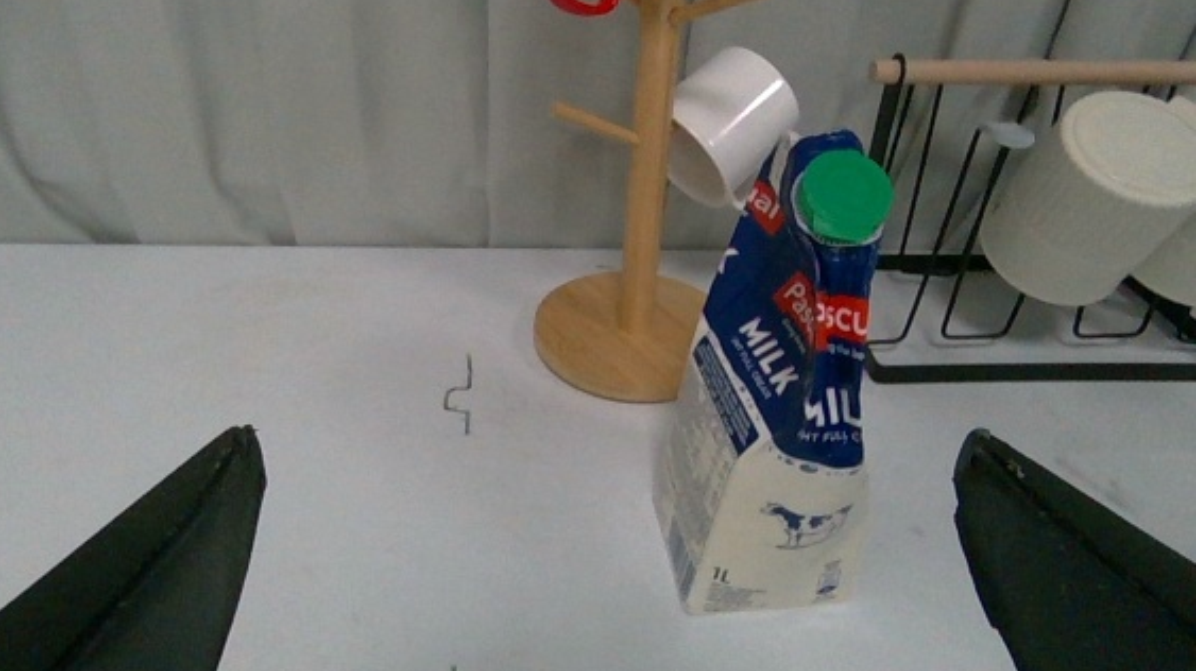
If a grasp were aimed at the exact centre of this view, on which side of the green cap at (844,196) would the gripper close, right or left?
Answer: left
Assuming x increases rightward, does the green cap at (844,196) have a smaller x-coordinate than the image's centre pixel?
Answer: no
